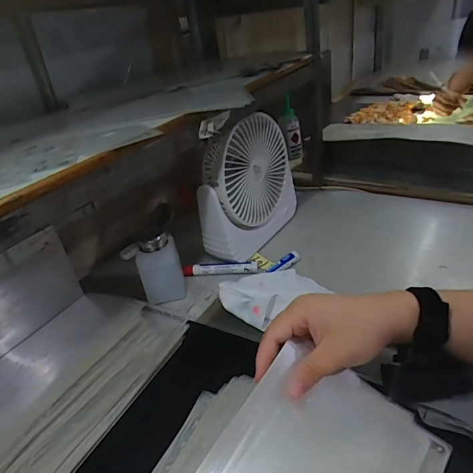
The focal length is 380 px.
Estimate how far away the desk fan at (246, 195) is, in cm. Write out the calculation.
Edges: (247, 116), (246, 261)
Physical size ≈ 23.1 cm
Apparent size = √((247 - 246)² + (261 - 116)²) = 145 px
Distance from the camera = focal length × physical size / apparent size = 380 × 23.1 / 145 = 60.5 cm
